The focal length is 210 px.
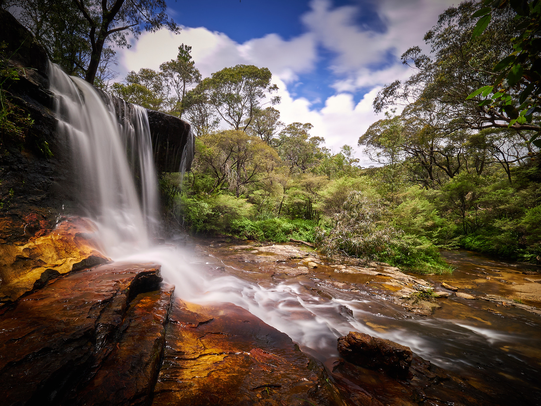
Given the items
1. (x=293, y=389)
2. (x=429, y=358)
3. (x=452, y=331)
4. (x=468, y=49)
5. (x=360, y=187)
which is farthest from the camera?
(x=360, y=187)

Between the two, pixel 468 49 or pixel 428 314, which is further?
pixel 468 49

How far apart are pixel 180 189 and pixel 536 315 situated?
13.3m

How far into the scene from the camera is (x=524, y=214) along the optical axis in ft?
35.2

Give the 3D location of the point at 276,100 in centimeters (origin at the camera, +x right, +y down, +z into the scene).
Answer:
(56, -1105, 2247)

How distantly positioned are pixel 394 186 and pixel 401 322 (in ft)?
49.0

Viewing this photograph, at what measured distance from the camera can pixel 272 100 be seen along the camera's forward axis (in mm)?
22396

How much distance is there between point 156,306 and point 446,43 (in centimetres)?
1459

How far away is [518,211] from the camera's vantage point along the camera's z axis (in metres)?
11.3

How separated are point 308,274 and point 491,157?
70.7 feet

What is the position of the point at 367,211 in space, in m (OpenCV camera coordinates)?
(4.14, 0.34, 9.04)

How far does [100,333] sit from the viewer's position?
1.95m

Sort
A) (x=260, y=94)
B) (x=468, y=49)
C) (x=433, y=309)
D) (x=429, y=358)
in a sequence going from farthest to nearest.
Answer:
(x=260, y=94), (x=468, y=49), (x=433, y=309), (x=429, y=358)

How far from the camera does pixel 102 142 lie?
6516mm

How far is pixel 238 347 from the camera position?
256 centimetres

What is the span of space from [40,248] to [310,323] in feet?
15.5

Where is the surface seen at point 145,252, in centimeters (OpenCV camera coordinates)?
(-348, 136, 571)

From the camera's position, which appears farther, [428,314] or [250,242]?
[250,242]

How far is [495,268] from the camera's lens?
8.75 meters

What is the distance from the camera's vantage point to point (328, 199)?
45.0ft

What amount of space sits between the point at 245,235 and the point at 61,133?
940 cm

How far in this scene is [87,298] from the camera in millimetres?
2337
